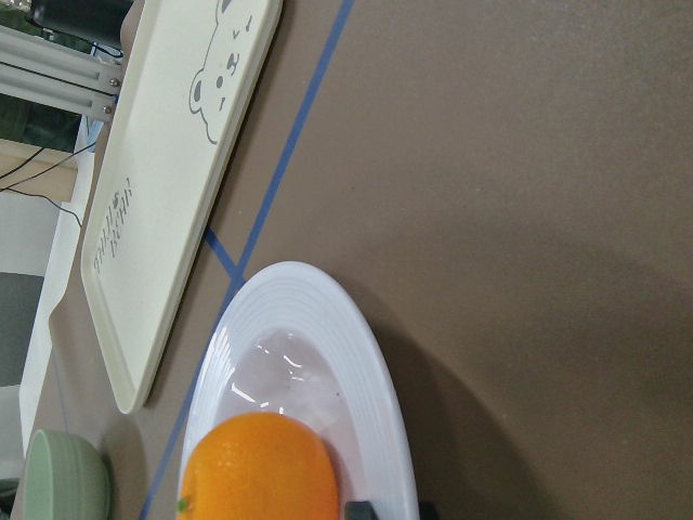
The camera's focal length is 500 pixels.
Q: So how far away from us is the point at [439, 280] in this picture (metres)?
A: 0.200
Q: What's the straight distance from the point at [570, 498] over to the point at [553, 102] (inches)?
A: 5.0
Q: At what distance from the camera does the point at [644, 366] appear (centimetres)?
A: 14.1
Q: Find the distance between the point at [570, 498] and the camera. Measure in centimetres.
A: 15.3
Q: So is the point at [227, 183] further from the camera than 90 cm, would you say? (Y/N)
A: N
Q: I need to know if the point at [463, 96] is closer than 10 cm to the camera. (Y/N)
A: N
